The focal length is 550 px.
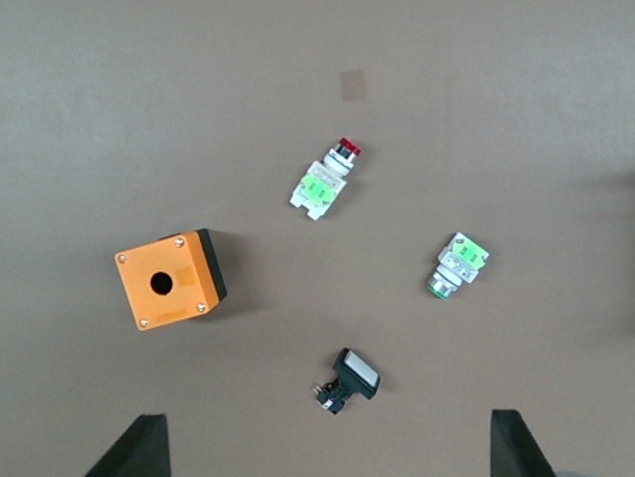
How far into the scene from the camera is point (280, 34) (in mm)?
537

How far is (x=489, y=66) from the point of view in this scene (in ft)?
1.697

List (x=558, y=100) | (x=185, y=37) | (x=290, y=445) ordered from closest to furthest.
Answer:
(x=558, y=100)
(x=185, y=37)
(x=290, y=445)

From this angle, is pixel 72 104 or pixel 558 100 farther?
pixel 72 104

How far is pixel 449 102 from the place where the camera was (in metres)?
0.527

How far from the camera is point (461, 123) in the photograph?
0.528m

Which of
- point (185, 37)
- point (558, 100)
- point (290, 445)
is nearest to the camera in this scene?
point (558, 100)

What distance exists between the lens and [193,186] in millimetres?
570

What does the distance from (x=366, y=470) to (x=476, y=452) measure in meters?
0.119

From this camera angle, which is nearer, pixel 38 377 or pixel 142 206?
pixel 142 206

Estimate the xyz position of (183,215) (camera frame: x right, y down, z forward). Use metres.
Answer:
(-0.136, -0.024, 0.576)

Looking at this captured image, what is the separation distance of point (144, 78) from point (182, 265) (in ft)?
0.656

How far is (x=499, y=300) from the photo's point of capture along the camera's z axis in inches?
21.62

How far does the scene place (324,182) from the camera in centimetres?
52.9

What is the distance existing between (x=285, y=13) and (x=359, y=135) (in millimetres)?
141

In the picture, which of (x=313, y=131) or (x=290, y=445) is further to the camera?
(x=290, y=445)

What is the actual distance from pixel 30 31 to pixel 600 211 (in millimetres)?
603

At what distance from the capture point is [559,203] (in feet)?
1.731

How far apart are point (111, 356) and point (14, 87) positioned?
11.64 inches

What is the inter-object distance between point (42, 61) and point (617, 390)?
68.2cm

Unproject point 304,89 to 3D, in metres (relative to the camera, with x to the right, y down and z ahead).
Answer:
(-0.012, -0.149, 0.542)

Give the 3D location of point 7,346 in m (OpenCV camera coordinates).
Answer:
(-0.331, 0.116, 0.620)

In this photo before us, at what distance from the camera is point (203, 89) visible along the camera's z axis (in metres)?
0.554
